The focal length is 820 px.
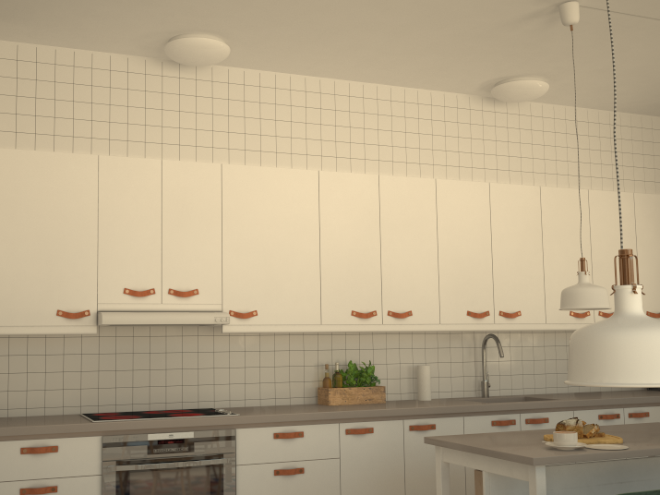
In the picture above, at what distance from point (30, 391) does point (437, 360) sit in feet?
8.43

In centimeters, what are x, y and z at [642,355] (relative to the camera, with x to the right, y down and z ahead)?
(52, 18, 137)

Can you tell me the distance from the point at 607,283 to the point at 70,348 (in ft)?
11.7

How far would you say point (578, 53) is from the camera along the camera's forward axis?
4676mm

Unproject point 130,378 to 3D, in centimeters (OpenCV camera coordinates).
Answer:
(-114, 75, 461)

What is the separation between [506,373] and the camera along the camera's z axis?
5653mm

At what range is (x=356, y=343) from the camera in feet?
17.1

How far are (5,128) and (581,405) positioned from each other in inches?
147

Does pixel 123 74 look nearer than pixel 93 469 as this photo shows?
No

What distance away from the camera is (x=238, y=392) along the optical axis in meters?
4.86

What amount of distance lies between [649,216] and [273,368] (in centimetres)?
291

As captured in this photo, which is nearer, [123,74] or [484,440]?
[484,440]

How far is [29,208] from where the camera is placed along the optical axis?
13.7 feet

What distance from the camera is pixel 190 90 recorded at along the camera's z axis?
4613 mm

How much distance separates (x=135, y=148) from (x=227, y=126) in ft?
1.82

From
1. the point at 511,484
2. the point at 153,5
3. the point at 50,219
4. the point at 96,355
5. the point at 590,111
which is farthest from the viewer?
the point at 590,111

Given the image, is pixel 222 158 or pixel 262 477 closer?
pixel 262 477

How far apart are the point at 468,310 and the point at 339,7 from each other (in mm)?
2148

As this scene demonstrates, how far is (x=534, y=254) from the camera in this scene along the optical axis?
545cm

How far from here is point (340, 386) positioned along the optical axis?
16.2 ft

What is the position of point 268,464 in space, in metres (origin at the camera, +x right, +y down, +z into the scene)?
(-0.33, 1.15, 4.31)

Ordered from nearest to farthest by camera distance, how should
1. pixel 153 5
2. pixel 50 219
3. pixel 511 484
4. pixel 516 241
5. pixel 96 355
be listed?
pixel 511 484, pixel 153 5, pixel 50 219, pixel 96 355, pixel 516 241

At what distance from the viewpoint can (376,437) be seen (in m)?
4.58
